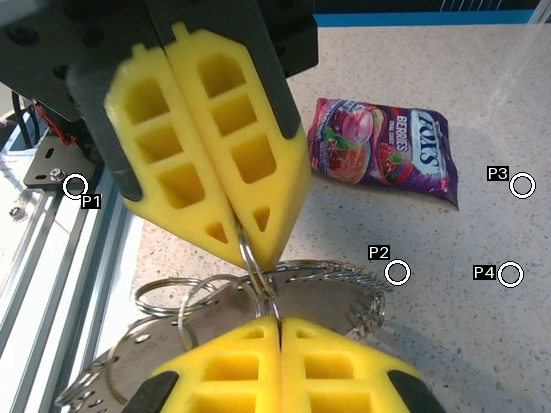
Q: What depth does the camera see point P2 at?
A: 29.2 centimetres
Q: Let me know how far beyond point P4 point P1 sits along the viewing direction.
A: 4.6 centimetres
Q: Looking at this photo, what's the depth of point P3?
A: 35.6 centimetres
